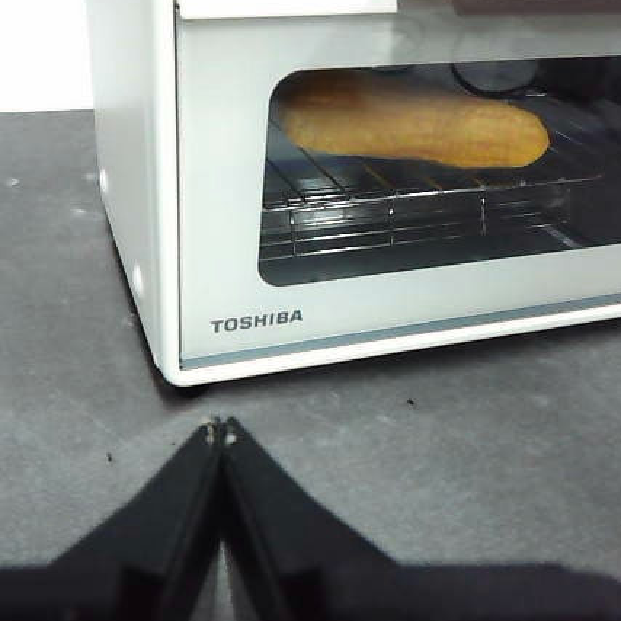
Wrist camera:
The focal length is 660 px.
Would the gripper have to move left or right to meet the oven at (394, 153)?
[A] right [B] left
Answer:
A
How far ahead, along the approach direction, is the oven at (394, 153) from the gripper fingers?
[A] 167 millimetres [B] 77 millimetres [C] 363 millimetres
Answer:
A
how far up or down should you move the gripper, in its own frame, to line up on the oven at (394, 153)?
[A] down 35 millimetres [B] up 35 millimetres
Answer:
B
